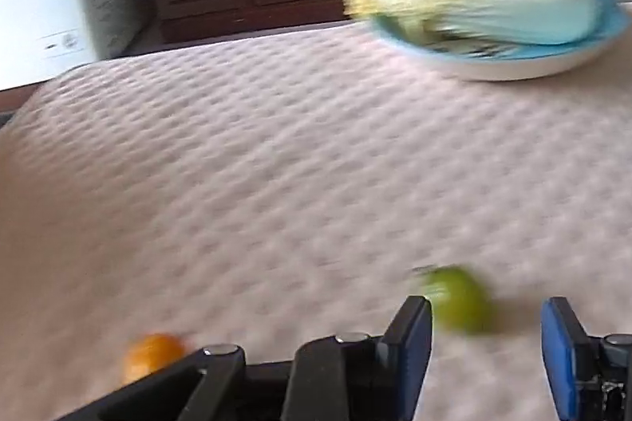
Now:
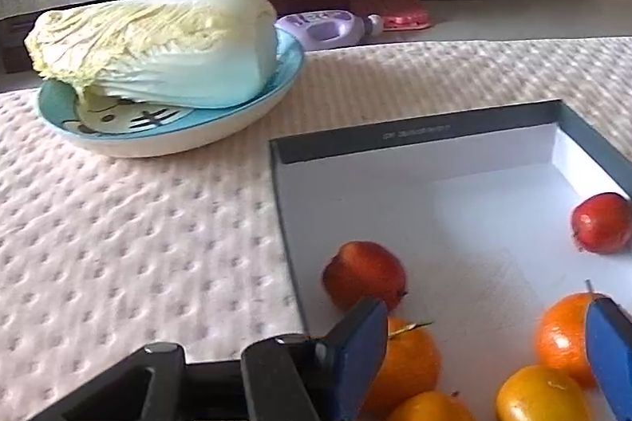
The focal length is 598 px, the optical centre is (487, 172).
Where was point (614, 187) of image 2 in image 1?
out of view
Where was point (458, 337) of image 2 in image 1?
out of view
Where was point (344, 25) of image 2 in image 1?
out of view
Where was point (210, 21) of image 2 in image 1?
out of view
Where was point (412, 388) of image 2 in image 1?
out of view
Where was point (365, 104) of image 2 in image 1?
out of view
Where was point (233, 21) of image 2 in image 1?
out of view
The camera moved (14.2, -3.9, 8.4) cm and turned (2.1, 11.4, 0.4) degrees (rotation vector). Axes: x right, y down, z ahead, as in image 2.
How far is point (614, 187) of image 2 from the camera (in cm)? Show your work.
Same point in image 1: out of view, so can't triangulate
Estimated depth ≈ 31.4 cm
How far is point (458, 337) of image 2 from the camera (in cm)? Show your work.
Same point in image 1: out of view, so can't triangulate
Estimated depth ≈ 24.6 cm
